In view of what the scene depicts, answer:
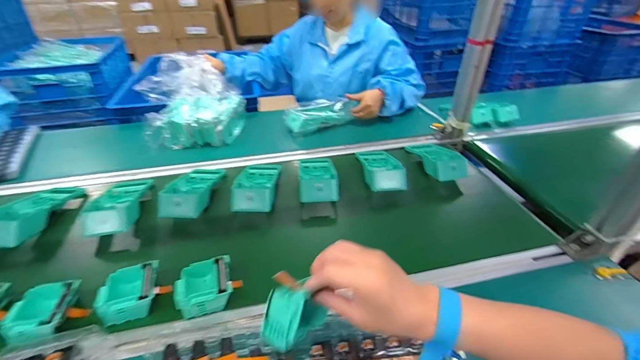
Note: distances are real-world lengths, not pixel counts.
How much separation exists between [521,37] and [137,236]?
8.368 feet

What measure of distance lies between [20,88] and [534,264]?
2135 mm

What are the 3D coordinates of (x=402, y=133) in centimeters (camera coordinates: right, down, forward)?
(27.3, -15.4, 105.0)

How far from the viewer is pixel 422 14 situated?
192.4 cm

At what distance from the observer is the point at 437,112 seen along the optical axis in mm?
1212

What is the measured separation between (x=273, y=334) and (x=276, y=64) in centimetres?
113.9

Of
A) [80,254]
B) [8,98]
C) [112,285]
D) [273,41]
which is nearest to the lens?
[112,285]

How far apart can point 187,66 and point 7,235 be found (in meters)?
0.72

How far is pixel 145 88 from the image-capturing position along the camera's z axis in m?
1.08

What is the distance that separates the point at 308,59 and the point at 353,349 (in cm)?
108.5

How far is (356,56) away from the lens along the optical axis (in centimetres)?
114.8

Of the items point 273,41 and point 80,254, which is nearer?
point 80,254

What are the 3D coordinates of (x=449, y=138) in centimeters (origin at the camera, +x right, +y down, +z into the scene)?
(40.7, -13.1, 99.2)

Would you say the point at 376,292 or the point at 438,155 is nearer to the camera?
the point at 376,292

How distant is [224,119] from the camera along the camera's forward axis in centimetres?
86.8

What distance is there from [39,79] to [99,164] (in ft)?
3.42

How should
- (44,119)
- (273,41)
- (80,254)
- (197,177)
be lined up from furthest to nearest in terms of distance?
1. (44,119)
2. (273,41)
3. (197,177)
4. (80,254)

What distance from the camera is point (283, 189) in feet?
2.38

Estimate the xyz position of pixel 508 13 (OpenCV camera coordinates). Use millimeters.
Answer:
(1220, -1079, 2051)

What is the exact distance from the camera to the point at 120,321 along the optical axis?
454mm

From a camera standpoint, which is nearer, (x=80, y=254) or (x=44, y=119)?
(x=80, y=254)

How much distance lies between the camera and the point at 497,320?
30.2 centimetres

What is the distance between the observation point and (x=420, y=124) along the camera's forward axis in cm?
107.6
